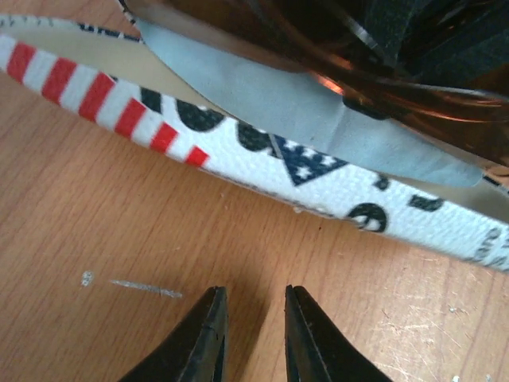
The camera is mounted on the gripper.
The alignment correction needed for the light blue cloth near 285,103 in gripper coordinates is 0.4 inches right and 2.1 inches up.
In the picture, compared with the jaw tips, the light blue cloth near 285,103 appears higher.
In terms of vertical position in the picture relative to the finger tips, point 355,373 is further down.
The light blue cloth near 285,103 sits 2.6 inches from the gripper's fingertips.
